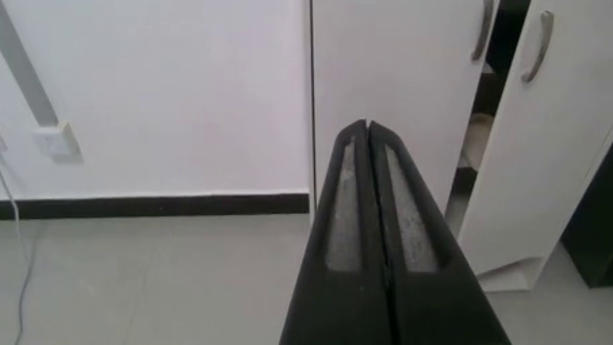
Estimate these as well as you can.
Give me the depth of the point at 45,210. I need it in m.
1.123

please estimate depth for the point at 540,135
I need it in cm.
66.3

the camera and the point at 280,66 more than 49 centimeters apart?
Yes

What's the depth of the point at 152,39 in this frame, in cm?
82.8

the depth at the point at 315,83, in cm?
57.4

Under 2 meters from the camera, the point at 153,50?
Yes

